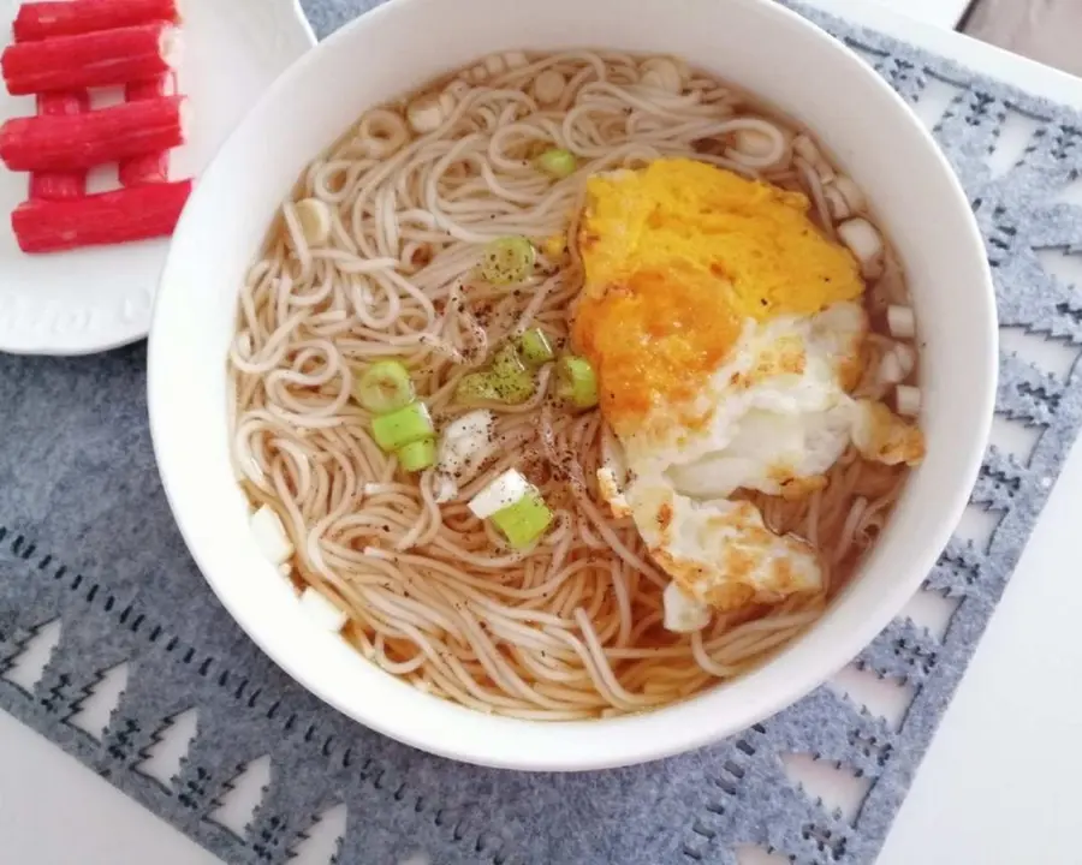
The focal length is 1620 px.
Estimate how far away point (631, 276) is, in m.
0.399
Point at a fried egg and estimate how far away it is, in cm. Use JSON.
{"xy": [720, 369], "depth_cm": 39.1}
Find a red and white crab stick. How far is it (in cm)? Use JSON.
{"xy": [100, 219], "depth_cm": 44.0}
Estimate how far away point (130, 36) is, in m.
0.448
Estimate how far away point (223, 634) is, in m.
0.409
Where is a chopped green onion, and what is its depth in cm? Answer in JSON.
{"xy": [499, 381], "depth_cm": 40.6}
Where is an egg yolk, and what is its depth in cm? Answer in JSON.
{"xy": [693, 276], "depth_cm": 39.8}
